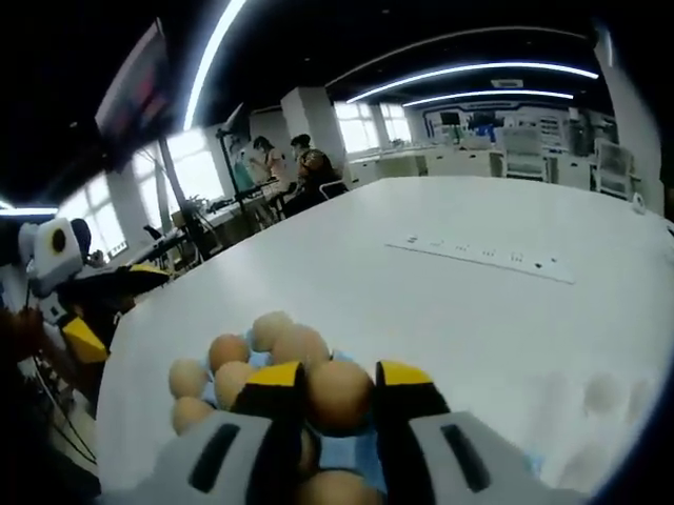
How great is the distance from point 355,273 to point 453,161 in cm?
231.4

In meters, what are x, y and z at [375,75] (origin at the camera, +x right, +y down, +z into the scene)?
(0.742, -3.881, 3.375)

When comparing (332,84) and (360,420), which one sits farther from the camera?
(332,84)

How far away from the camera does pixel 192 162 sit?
10.321 ft

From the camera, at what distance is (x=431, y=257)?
0.283 metres

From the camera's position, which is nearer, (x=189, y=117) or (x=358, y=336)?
(x=358, y=336)

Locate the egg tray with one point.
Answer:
[343,451]

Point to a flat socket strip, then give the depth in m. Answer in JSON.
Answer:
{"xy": [484, 256], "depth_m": 0.246}

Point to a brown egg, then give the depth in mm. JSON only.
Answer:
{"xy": [340, 396], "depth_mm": 94}

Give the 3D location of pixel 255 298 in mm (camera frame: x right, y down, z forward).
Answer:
(-123, 55, 303)

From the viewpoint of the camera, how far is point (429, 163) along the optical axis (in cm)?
221.1

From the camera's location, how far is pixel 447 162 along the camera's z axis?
2029 millimetres

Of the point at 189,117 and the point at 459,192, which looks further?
the point at 189,117

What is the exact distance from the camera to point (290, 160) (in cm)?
441.6

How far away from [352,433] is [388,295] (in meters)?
0.165

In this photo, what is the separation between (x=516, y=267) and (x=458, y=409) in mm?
190

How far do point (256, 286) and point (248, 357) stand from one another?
0.197 m

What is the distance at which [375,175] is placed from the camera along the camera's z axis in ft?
9.434

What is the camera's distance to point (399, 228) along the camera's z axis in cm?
39.6

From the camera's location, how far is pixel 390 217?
471 mm
